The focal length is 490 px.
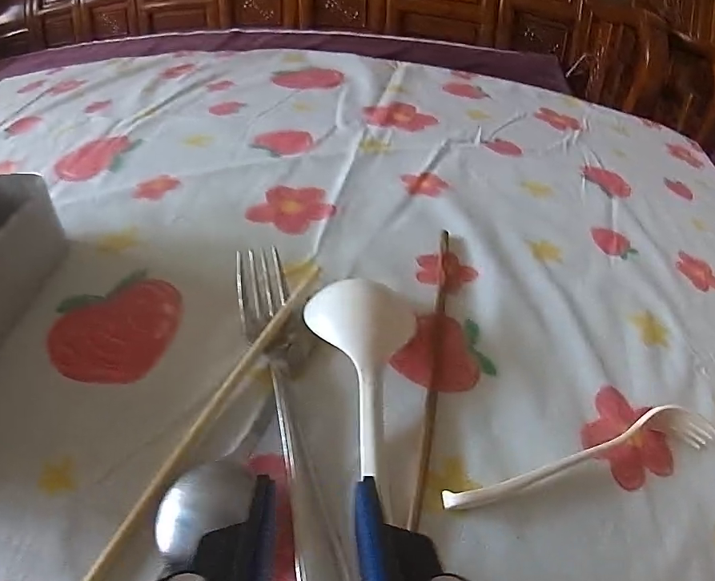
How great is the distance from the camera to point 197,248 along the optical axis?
0.935ft

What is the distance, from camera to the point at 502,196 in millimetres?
343

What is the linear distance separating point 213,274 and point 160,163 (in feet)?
0.50

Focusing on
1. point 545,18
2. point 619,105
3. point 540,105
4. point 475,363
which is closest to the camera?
point 475,363

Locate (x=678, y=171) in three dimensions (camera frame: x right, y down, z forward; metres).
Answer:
(0.338, -0.138, 0.432)

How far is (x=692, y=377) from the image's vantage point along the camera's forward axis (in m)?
0.23

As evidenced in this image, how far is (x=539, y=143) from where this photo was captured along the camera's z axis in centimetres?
42.1

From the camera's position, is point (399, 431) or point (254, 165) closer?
point (399, 431)

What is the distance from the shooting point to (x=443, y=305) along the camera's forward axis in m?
0.26

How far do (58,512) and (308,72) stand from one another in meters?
0.50

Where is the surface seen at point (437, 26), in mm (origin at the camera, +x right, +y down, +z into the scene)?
(199, -637, 1054)

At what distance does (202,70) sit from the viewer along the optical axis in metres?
0.53

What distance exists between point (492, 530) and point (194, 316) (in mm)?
176

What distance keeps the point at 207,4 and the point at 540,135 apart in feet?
3.56

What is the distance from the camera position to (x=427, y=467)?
0.19 m

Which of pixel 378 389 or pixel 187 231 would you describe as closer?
pixel 378 389

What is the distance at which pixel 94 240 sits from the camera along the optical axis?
0.29 m

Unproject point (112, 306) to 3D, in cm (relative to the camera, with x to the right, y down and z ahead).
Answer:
(-13.5, 0.5, 24.9)

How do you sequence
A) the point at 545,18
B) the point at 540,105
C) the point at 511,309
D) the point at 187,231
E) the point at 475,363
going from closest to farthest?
the point at 475,363 → the point at 511,309 → the point at 187,231 → the point at 540,105 → the point at 545,18

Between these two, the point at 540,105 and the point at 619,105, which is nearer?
the point at 540,105

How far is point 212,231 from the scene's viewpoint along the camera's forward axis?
11.73 inches

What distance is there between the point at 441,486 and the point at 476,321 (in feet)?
0.31

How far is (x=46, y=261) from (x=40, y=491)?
0.497 ft
